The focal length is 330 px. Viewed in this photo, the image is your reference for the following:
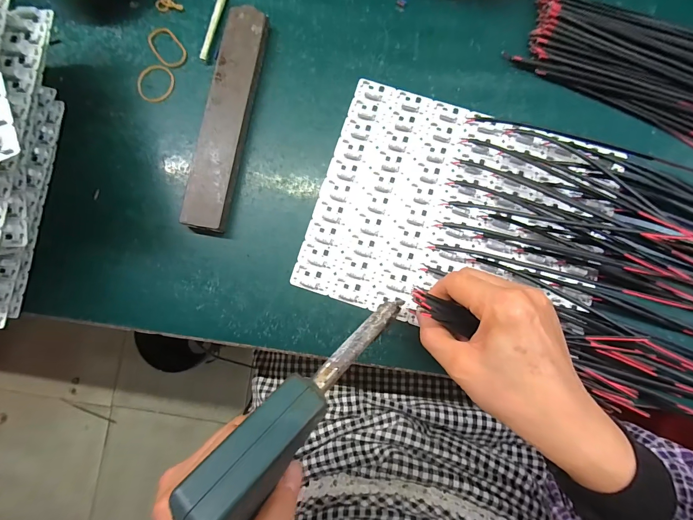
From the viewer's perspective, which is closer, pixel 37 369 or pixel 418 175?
pixel 418 175

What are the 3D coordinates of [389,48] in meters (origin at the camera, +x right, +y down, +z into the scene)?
(0.040, -0.196, 0.305)

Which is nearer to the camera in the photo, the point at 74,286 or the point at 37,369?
the point at 74,286

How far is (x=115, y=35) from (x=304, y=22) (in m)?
0.180

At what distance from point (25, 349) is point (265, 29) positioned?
1087 mm

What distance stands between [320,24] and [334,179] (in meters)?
0.150

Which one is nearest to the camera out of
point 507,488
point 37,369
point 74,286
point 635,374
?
point 635,374

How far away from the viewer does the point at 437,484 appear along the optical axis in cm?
30.4

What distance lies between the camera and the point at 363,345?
8.54 inches

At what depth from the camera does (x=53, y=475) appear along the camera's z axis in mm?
902

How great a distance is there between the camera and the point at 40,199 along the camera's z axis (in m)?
0.289

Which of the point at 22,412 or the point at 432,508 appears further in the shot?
the point at 22,412

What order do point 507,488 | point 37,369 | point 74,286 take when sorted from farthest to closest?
point 37,369 → point 507,488 → point 74,286

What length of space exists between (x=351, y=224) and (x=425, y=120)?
0.116 metres

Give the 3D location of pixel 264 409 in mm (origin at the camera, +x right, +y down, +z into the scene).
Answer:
(-44, 80, 175)

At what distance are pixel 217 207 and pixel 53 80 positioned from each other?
0.683 feet

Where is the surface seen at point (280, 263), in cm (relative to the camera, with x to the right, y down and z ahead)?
(-5.7, 0.3, 28.5)

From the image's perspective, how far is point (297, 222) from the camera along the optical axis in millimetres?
287

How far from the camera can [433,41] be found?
305 mm

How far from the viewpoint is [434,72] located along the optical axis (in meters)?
0.302

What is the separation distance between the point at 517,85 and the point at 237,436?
350 millimetres

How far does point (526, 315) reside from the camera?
0.190 meters

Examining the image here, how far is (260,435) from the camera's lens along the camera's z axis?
165mm
